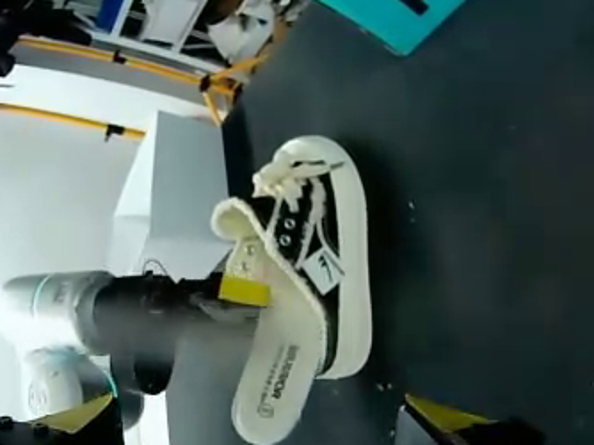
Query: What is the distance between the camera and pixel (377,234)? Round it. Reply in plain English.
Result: The depth of pixel (377,234) is 0.4 metres.
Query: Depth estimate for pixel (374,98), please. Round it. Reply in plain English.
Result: The distance from the camera to pixel (374,98) is 0.4 metres.
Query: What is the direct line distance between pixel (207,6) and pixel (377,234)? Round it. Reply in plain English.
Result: Going straight from pixel (207,6) to pixel (377,234) covers 2.6 metres.
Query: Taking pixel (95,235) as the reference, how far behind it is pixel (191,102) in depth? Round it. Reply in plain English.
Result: From the viewpoint, pixel (191,102) is farther than pixel (95,235) by approximately 0.7 metres.
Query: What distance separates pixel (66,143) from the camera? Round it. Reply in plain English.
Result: In camera coordinates, pixel (66,143) has a depth of 1.8 metres.
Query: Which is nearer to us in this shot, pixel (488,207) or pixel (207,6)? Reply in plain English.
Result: In the comparison between pixel (488,207) and pixel (207,6), the closer to the camera is pixel (488,207).
